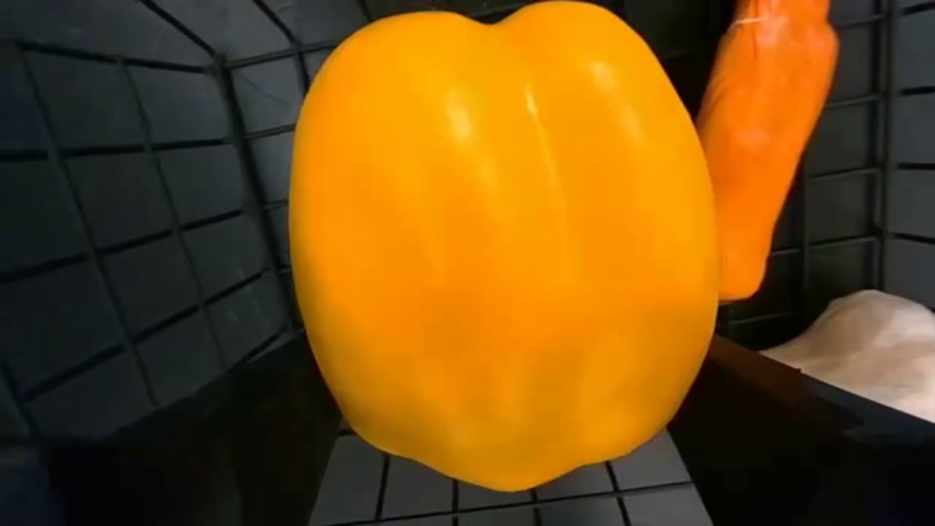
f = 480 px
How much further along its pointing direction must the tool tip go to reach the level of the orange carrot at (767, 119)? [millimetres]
About 41 millimetres
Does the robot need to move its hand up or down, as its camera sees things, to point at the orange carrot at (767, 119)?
Up
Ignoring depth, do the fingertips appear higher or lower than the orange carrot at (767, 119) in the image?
Lower
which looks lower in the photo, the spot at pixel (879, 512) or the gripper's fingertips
The spot at pixel (879, 512)
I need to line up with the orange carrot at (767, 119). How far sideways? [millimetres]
73 millimetres to the right
